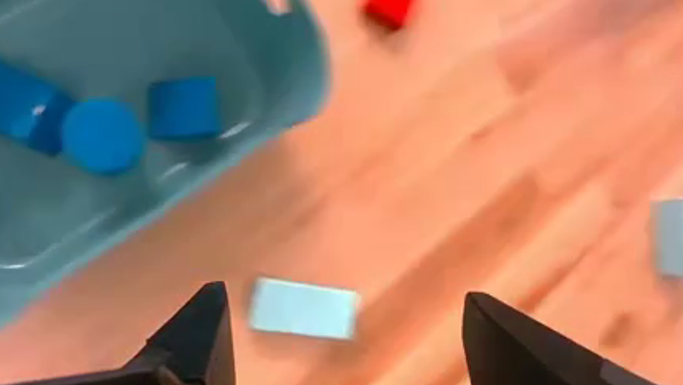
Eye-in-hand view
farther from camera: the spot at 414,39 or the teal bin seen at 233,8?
spot at 414,39
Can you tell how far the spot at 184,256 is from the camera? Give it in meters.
0.290
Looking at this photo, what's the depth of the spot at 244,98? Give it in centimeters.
30.5
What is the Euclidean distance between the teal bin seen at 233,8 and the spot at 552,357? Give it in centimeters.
26.4
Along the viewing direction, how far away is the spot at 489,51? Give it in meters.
0.371
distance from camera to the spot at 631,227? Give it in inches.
16.1
